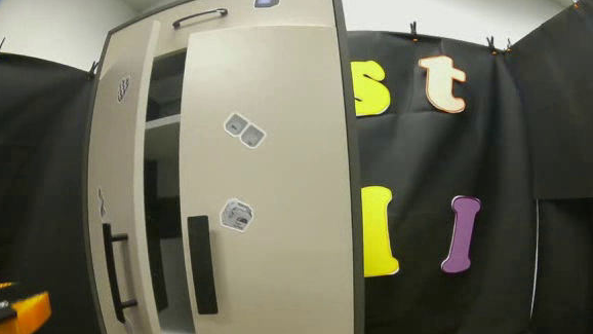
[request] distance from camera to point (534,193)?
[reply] approx. 95.0 cm
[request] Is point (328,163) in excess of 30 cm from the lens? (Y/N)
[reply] Y
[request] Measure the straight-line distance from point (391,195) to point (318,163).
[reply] approx. 64.0 cm
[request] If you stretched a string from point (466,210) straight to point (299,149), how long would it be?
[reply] approx. 81.3 cm
